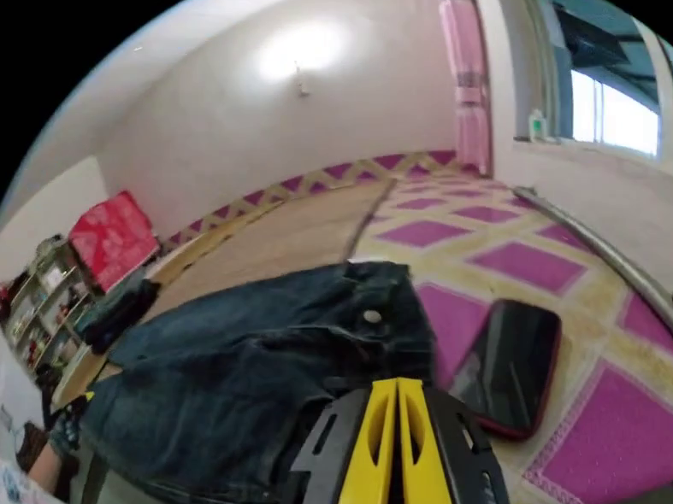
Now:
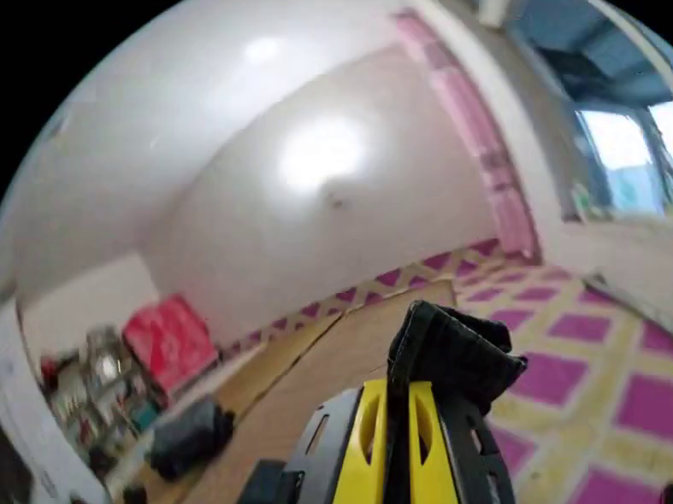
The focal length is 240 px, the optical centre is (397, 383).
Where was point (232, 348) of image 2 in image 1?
[172, 240]
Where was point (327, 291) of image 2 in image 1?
[274, 179]
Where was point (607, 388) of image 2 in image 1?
[481, 246]
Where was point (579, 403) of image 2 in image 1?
[446, 250]
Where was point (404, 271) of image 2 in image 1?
[354, 165]
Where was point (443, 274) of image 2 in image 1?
[392, 174]
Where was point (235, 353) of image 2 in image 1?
[175, 244]
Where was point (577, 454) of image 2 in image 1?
[421, 276]
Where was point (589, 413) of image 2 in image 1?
[451, 256]
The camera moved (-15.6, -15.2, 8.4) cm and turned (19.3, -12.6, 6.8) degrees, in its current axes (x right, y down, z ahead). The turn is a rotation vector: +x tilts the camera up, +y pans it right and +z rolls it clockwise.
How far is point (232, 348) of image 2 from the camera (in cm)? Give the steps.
Match in image 1: (172, 240)
Lens distortion: too large to triangulate
Depth by eye: about 212.4 cm
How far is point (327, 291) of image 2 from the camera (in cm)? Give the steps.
Match in image 1: (274, 179)
Lens distortion: too large to triangulate
Depth by eye: about 172.9 cm
